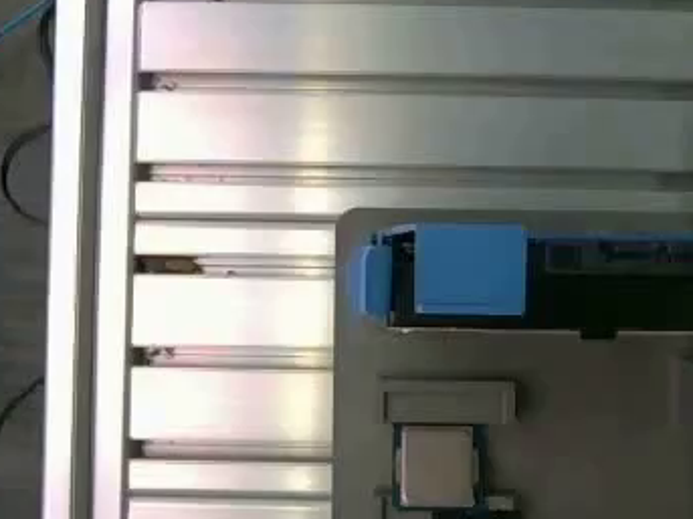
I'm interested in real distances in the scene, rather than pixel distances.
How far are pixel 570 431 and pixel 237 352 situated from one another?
14.6 centimetres

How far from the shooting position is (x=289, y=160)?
1.155 ft

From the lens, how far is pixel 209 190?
1.166 feet

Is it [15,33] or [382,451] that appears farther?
[15,33]

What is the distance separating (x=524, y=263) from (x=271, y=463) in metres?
0.201

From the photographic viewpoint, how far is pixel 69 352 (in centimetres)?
35.7

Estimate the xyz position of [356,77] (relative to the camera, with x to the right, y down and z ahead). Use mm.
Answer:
(5, -80, 351)

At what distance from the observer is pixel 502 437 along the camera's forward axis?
333 millimetres

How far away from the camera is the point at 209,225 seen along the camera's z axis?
13.98 inches

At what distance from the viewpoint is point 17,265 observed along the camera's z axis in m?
1.239

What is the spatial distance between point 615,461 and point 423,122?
16.6cm

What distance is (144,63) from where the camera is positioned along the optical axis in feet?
1.176

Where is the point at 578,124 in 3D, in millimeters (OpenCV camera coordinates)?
(101, -59, 341)

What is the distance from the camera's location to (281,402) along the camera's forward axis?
35.1 cm

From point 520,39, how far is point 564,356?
0.139 m

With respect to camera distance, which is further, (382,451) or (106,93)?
(106,93)

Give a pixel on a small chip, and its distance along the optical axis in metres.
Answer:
(437, 467), 0.327 metres

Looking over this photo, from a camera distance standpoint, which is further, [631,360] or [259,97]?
[259,97]
